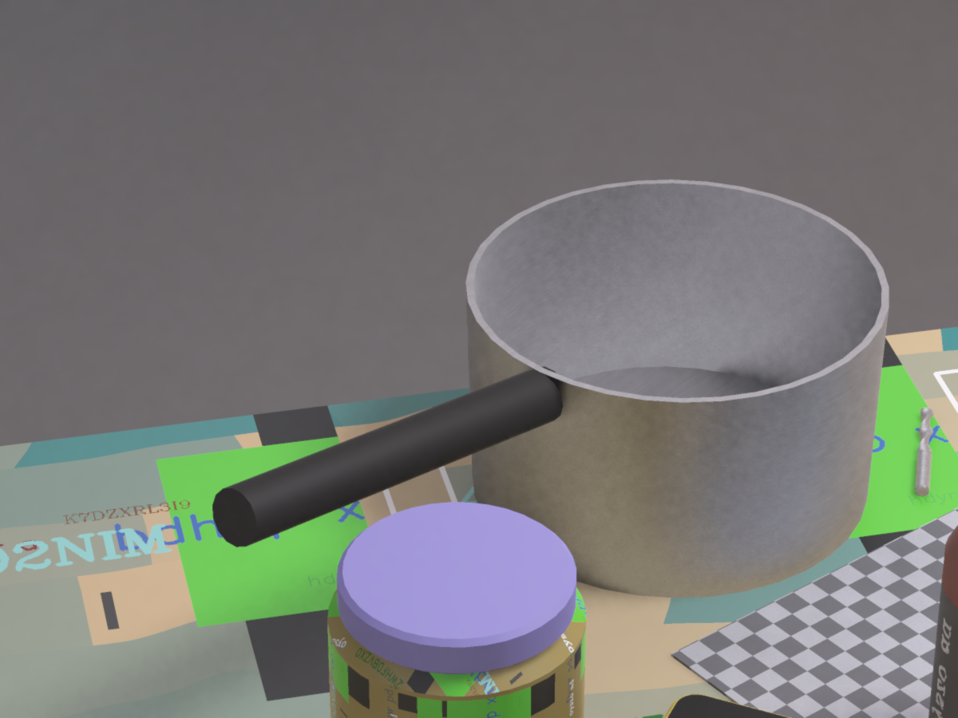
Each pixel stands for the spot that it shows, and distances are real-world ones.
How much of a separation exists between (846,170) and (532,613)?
211.9 centimetres

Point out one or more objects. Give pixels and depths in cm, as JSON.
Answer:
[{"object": "jar", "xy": [457, 618], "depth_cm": 109.8}]

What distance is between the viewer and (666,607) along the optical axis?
4.239ft

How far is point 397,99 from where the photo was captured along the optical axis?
3.30 meters

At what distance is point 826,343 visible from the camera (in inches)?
54.40

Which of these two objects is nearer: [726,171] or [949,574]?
[949,574]

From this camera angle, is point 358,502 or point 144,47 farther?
point 144,47

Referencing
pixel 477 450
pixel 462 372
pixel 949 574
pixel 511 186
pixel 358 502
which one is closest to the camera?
pixel 949 574

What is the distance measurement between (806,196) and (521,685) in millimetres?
2072

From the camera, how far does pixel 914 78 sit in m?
3.33

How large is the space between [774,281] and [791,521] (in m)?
0.14

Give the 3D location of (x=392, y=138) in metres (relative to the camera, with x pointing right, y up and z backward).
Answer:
(-0.086, 0.218, -3.229)

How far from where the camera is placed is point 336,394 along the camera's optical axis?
2846 millimetres

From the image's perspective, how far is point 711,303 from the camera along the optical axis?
1.41 m

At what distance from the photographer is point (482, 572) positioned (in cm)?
112.0

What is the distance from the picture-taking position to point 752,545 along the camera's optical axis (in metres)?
1.29

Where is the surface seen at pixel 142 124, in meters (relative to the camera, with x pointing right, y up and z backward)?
(-0.335, 0.234, -3.254)

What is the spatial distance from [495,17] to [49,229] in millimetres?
608
